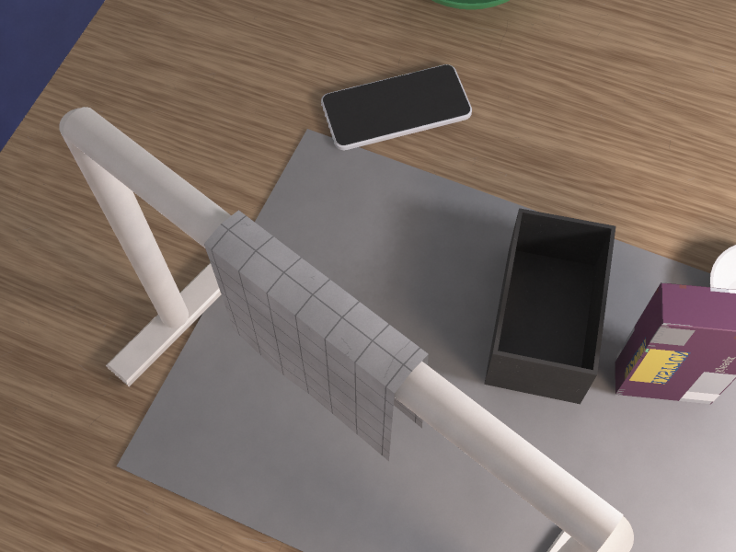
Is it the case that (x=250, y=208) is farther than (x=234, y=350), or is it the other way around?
(x=250, y=208)

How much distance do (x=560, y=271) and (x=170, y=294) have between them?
388 mm

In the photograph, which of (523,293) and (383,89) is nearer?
(523,293)

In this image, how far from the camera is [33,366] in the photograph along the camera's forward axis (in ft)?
3.006

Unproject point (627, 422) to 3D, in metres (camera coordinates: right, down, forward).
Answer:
(0.245, 0.138, 0.877)

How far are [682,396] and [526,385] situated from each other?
0.480ft

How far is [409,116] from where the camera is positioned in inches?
40.47

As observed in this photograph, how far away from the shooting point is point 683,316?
2.429ft

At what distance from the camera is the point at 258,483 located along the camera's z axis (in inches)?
33.78

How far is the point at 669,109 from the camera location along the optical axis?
3.409 feet

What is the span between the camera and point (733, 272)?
934mm

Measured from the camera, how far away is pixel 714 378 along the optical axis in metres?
0.826

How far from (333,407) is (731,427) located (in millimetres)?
432

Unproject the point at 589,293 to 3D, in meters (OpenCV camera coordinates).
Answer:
(0.222, 0.018, 0.934)

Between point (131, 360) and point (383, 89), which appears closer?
point (131, 360)

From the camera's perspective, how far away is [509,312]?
0.927 metres

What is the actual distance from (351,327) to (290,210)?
45.8 centimetres
